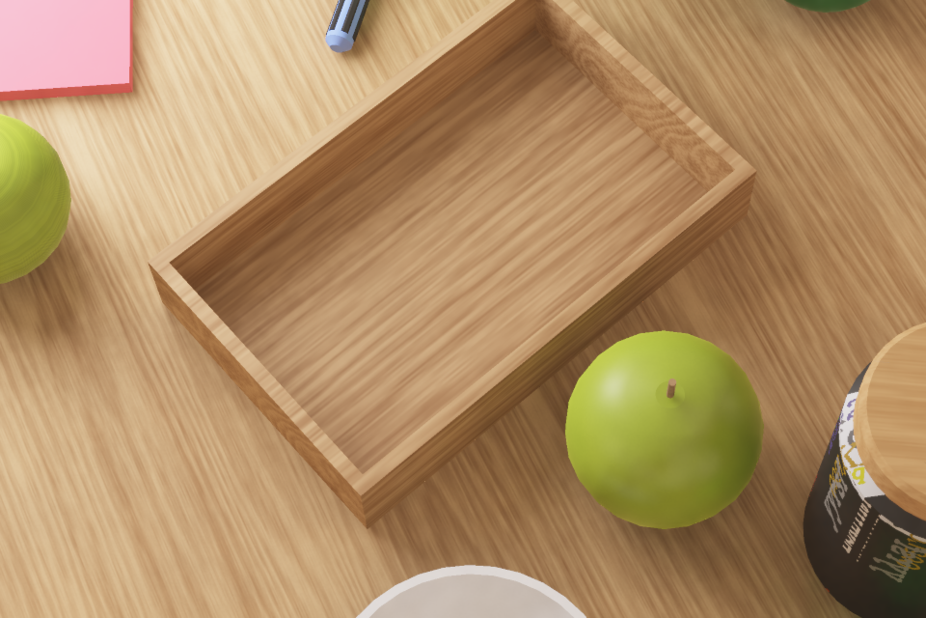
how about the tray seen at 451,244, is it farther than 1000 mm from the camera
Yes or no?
no
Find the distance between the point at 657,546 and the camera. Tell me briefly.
Estimated at 695 mm.
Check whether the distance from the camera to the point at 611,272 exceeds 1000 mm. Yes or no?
no
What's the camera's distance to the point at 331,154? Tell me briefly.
I'd say 735 mm.
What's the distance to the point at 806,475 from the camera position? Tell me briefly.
Its depth is about 704 mm.
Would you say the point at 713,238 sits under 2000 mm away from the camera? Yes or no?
yes
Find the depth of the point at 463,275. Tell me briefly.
About 736 mm from the camera.
